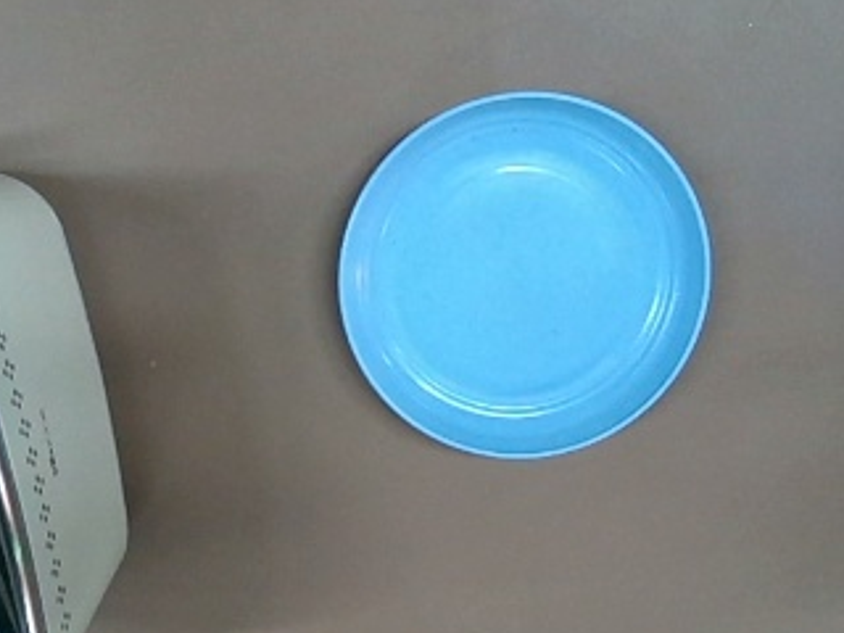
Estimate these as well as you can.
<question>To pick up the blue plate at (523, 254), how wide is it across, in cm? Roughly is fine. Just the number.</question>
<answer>20</answer>
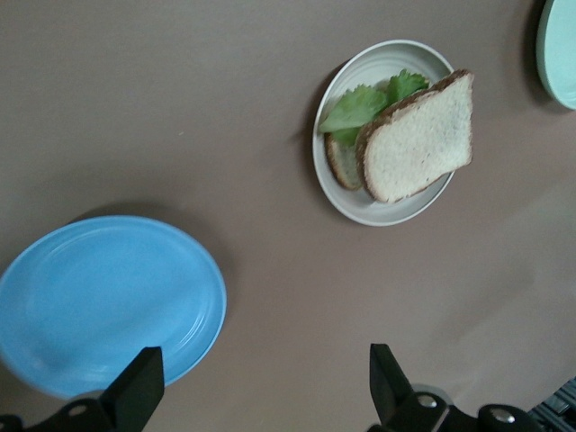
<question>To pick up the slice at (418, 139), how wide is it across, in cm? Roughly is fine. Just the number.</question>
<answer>13</answer>
